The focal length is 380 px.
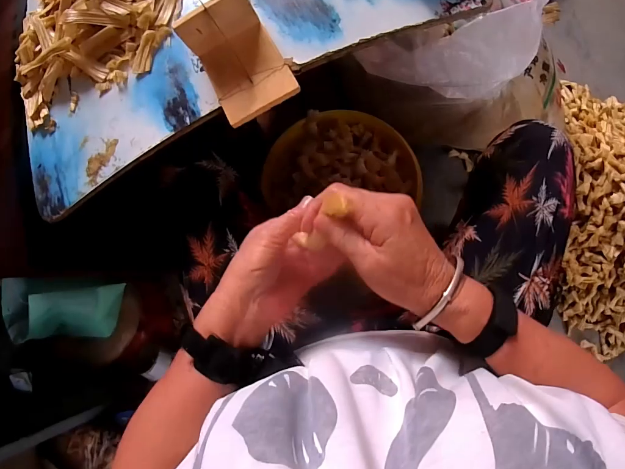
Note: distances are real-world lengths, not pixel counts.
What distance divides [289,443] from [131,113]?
1.203 ft

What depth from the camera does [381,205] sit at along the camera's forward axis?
0.270 meters

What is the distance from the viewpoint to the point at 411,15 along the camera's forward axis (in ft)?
1.089

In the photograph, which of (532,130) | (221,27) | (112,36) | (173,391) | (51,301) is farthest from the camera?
(51,301)

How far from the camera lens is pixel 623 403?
0.220m

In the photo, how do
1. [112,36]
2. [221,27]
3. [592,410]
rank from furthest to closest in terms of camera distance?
[112,36] → [221,27] → [592,410]

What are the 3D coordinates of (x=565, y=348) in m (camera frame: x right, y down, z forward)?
(0.207, 0.085, 0.245)

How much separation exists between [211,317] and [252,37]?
272 millimetres

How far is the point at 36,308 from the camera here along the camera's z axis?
53.4 centimetres

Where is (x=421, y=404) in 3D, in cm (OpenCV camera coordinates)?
(7.1, 10.8, 21.8)

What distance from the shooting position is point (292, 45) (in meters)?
0.348

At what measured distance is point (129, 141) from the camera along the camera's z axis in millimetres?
369

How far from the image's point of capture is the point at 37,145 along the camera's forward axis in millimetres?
398

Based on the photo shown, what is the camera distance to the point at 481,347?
27.2 centimetres

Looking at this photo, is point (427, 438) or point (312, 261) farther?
point (312, 261)

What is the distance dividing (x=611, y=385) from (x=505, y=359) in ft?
0.384

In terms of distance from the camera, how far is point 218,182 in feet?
1.404

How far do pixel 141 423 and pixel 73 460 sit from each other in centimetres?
47.9

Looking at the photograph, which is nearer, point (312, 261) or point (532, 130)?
point (312, 261)

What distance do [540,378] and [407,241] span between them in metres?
0.156

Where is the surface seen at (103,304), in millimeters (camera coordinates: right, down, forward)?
(-423, 128, 669)

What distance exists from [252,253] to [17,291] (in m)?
0.694

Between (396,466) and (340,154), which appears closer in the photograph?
(396,466)
